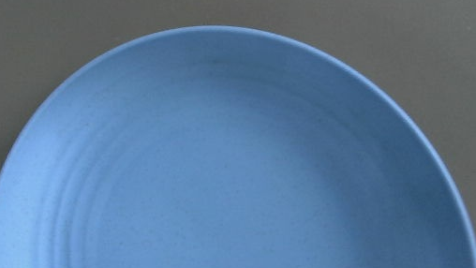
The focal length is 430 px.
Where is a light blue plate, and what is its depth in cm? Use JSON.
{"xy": [211, 167], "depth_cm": 21.9}
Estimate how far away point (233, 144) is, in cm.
21.7
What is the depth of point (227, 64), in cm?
20.7
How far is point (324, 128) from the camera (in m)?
0.20
